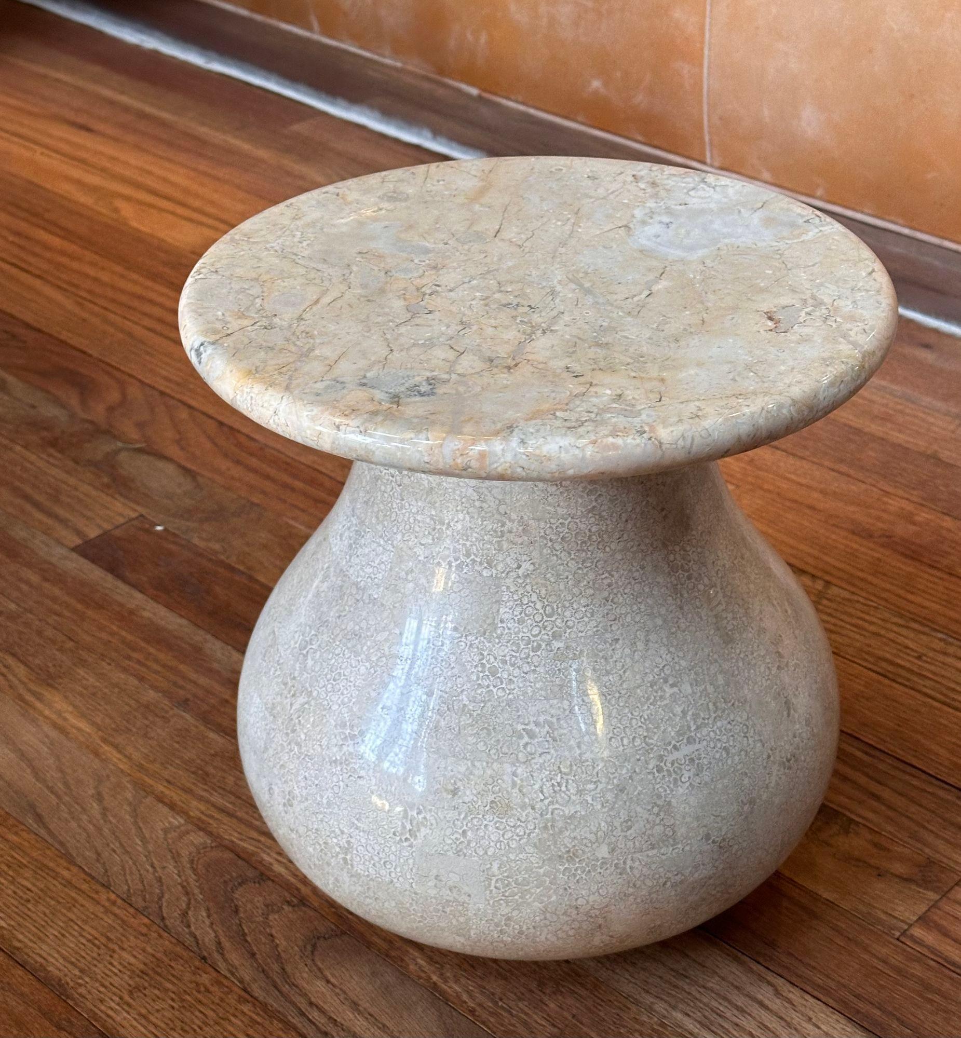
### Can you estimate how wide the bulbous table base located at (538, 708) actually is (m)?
0.370 metres.

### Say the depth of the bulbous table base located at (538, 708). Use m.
1.330 metres.

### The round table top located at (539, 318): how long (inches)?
17.0 inches.

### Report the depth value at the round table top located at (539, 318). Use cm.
132.4 centimetres.

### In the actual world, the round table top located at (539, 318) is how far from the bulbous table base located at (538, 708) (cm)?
23.7 centimetres.

